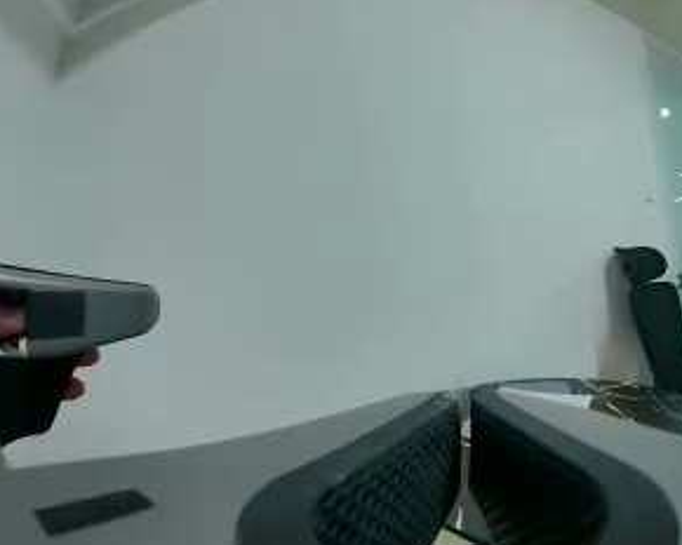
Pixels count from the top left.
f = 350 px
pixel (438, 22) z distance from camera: 109 centimetres
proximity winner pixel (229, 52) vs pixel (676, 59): pixel (229, 52)
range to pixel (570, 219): 116 centimetres
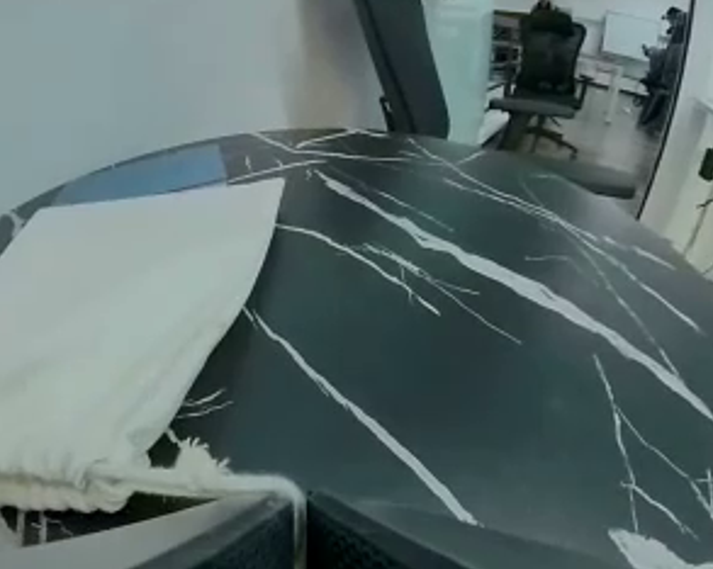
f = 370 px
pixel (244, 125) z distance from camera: 70 centimetres
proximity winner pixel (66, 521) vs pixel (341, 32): pixel (66, 521)
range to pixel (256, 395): 17 centimetres
